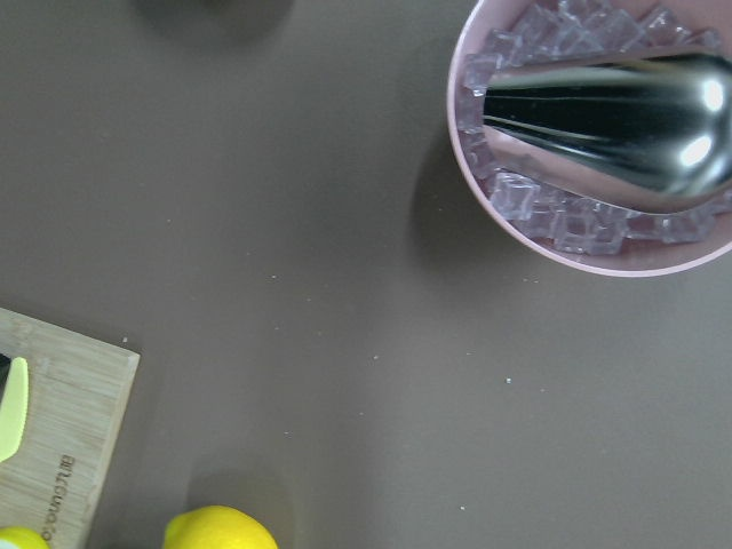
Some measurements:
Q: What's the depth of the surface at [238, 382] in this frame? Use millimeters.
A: 401
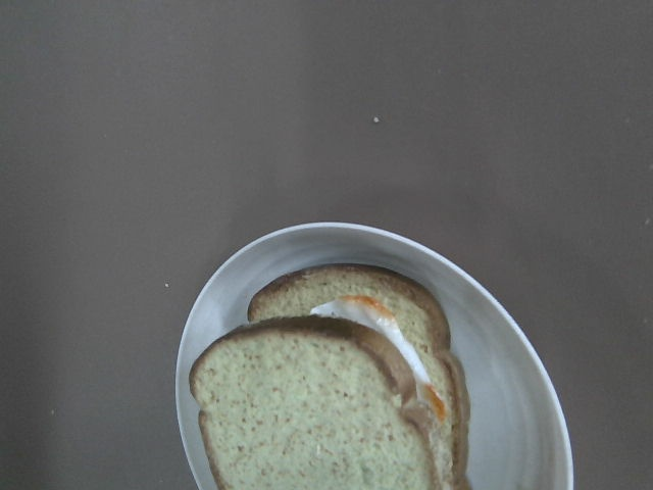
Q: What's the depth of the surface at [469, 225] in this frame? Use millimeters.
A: 211
